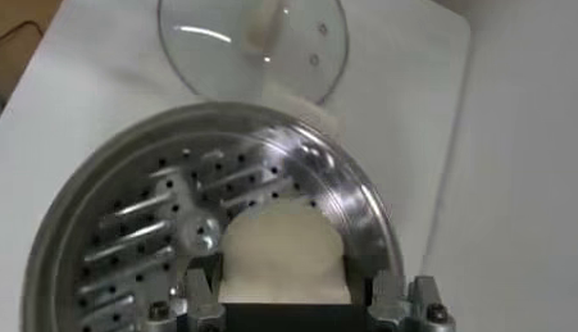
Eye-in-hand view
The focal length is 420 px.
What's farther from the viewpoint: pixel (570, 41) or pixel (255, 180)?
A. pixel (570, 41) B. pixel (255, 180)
A

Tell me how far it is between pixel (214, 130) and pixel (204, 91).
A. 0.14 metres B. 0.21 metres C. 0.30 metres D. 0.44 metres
B

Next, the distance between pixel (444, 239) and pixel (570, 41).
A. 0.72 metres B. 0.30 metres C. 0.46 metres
B

